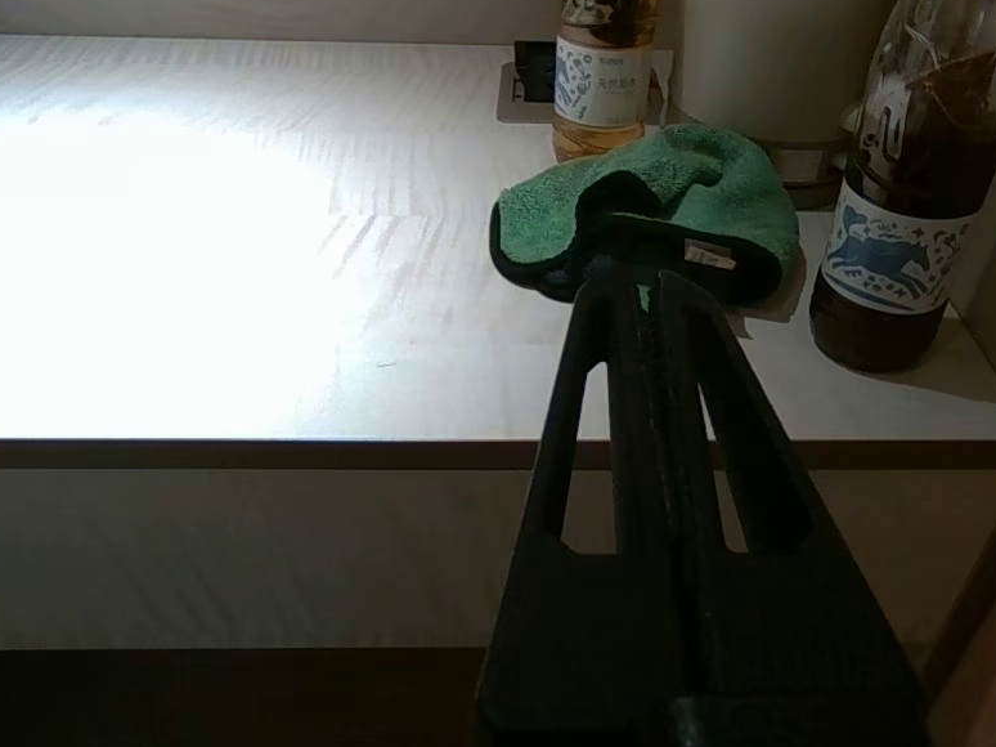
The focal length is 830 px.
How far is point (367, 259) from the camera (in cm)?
49.0
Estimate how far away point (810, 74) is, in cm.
50.0
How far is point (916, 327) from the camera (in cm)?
40.2
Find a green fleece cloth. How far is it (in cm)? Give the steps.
Position in the image: (676, 204)
Endpoints: (493, 212), (794, 214)
Size in the image = sqrt((794 - 493)^2 + (214 - 212)^2) = 301 px
Real size ≈ 18.5 cm
Distance = focal length * real size / size in the image = 830 * 18.5 / 301 = 51.0 cm
